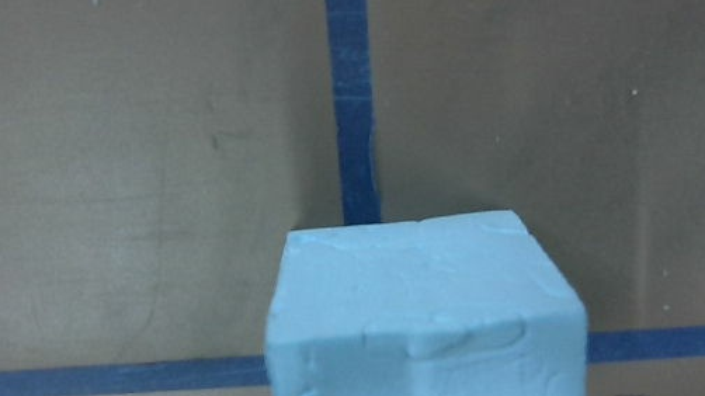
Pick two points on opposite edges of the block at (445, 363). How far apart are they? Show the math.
Real span ≈ 5.9 cm
Edge pixels: (267, 363), (584, 363)
Span in the image = 584 - 267 = 317 px
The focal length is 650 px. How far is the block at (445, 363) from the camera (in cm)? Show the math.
Distance = focal length × real span / span in the image = 650 × 5.9 / 317 = 12.1 cm
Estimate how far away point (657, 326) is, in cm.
18.5
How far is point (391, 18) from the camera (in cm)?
16.1
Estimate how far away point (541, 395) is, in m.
0.122
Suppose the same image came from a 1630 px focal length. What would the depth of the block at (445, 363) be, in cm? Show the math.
Distance = focal length × real span / span in the image = 1630 × 5.9 / 317 = 30.3 cm
